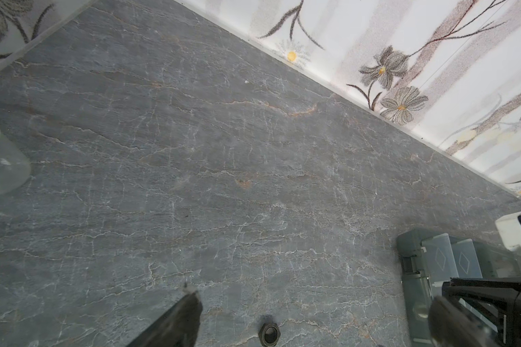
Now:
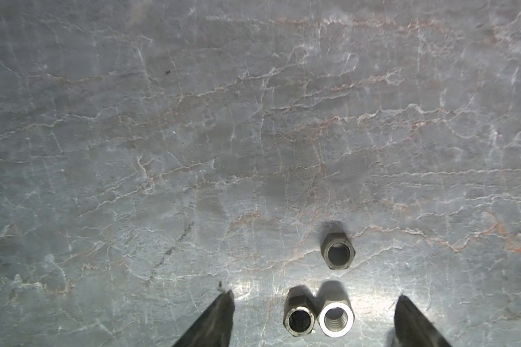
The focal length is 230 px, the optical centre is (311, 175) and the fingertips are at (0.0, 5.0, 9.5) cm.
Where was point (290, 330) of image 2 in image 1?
out of view
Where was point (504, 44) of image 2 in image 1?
[348, 227]
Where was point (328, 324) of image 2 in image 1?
out of view
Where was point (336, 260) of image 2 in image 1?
[269, 339]
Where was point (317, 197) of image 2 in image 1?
[259, 298]
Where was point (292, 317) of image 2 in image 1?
out of view
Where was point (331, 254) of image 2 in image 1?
[266, 335]
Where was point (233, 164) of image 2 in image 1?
[212, 273]
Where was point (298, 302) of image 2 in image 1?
out of view
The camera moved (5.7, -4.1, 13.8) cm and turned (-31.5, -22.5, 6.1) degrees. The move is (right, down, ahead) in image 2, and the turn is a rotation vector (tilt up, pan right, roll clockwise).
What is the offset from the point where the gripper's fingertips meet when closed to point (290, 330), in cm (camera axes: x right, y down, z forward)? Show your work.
In image 1: out of view, so can't triangulate
Depth by eye: about 15.2 cm
Right of the camera: about -1.4 cm
Down from the camera: about 9.7 cm
Offset = (right, down, depth) - fingertips = (-1.4, 9.7, 15.2) - (0.0, 5.0, 9.5) = (-1.4, 4.7, 5.7) cm
If I closed now, would that point be between the fingertips? no
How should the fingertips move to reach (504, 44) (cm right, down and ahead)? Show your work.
In image 1: (348, 227)
Lens distortion: small
Corrected for the turn = (348, 227) rotated by (31.5, 22.5, -6.1) degrees = (458, 82)
Shift in x = 458 - 504 = -46 px
Pixels from centre = 458 - 311 = 147 px
Depth = (focal length * move right - pixels from centre * move ahead) / shift = (230 * 5.7 - 147 * 13.8) / (-46) = (1311 - 2028.6) / (-46) = -717.6 / (-46) = 15.6 cm
Right of the camera: about 13.1 cm
Down from the camera: about -8.3 cm
Offset = (right, down, depth) - fingertips = (13.1, -8.3, 15.6) - (0.0, 5.0, 9.5) = (13.1, -13.3, 6.1) cm
If I closed now, would that point be between the fingertips? no
